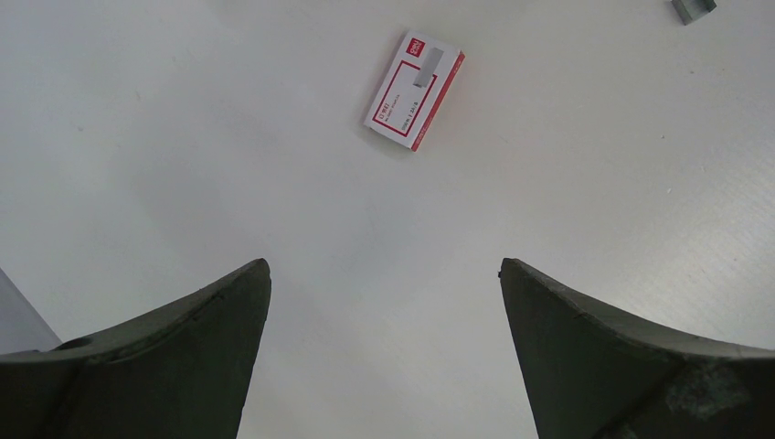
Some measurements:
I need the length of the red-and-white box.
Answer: It comes to about 0.068 metres.
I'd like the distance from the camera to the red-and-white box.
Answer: The depth is 0.251 metres.
